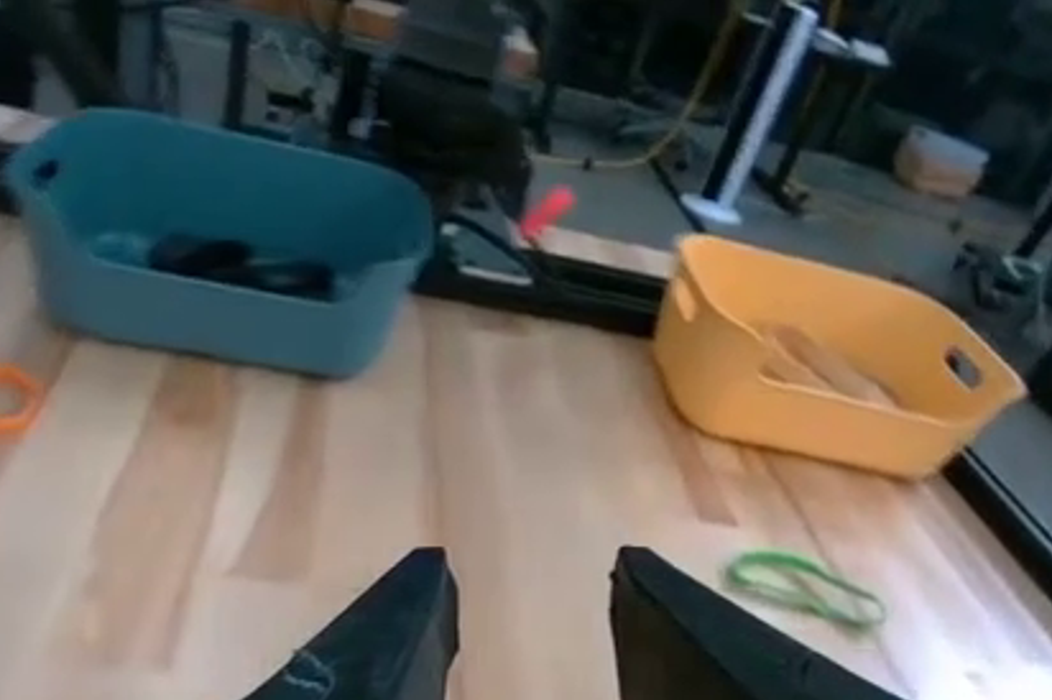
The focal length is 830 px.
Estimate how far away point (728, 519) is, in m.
0.443
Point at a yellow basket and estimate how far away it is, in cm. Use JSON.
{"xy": [818, 364], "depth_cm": 57.9}
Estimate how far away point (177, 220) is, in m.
0.512
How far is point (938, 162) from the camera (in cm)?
468.8
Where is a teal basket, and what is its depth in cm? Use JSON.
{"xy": [131, 175], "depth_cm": 49.2}
